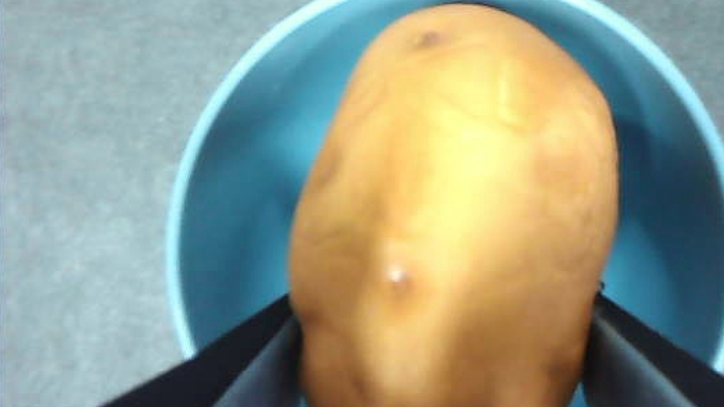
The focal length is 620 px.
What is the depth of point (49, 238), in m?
0.202
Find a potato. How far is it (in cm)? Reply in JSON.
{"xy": [454, 238], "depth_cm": 9.1}
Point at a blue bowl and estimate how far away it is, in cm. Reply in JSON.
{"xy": [232, 168], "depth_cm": 14.8}
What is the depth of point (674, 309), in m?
0.141
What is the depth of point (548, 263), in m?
0.097
